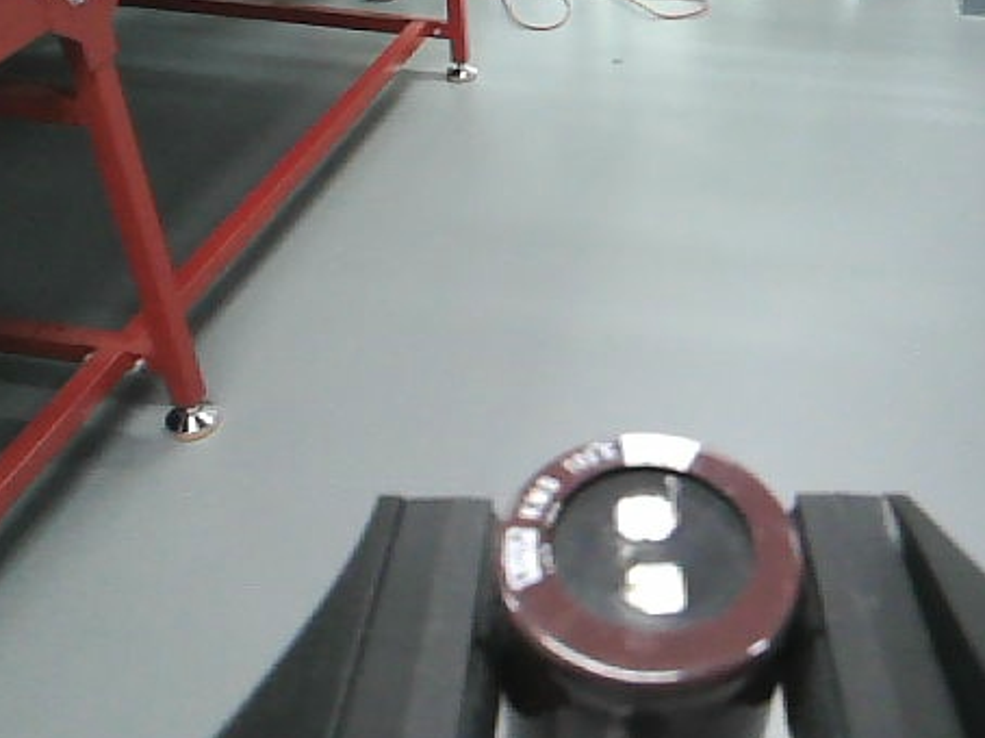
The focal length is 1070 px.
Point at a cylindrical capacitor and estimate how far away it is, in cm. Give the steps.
Pixel: (649, 567)
Edge pixels: (510, 635), (779, 635)
Apparent size = 779 − 510 = 269 px
Actual size ≈ 2.4 cm
Depth = focal length × actual size / apparent size = 1070 × 2.4 / 269 = 9.5 cm
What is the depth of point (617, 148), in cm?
245.6
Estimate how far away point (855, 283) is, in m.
2.045
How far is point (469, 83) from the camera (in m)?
2.709
